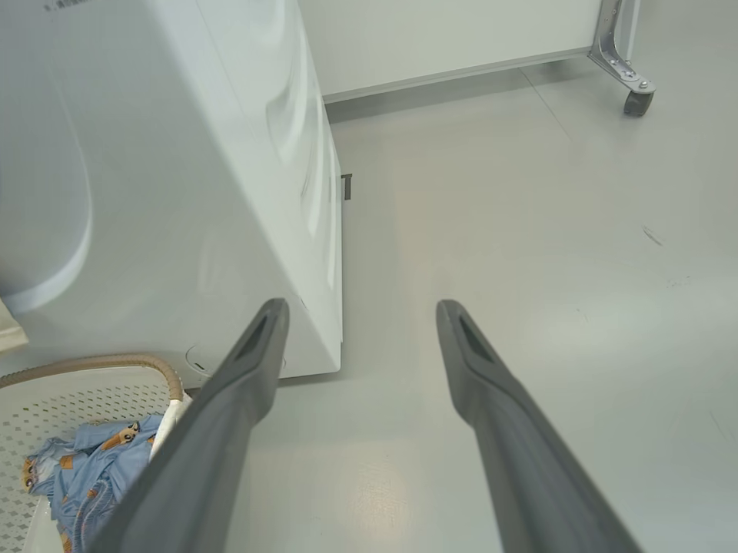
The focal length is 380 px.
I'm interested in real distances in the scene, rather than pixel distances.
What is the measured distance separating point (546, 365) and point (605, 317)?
0.103m

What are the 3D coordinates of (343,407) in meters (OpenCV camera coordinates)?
(-0.031, 0.154, 0.443)

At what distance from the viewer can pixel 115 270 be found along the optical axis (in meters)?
0.276

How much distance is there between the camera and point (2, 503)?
37.2cm

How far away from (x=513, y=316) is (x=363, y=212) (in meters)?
0.305

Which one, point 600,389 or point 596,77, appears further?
point 596,77

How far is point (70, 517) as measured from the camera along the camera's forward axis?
1.234 feet

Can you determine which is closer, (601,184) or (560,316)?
(560,316)

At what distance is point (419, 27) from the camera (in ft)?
2.291

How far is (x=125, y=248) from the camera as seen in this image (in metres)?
0.260

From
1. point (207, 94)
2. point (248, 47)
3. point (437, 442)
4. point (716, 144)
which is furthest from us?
point (716, 144)

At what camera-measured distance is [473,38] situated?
72.5 centimetres

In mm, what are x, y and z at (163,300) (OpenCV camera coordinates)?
(-174, 20, 308)

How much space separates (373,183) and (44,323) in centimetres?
53.9

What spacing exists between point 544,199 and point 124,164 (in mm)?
584

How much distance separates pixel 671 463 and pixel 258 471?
41.3 cm

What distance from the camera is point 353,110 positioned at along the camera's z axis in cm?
89.8

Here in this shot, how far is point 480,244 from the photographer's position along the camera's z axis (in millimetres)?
574

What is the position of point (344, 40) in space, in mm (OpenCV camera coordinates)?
(-48, -445, 699)

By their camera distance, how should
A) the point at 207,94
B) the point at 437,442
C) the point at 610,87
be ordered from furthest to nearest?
the point at 610,87 > the point at 437,442 > the point at 207,94

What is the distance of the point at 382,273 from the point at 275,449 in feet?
0.911

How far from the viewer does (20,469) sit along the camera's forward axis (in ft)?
1.310

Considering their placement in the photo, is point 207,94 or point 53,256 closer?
point 207,94
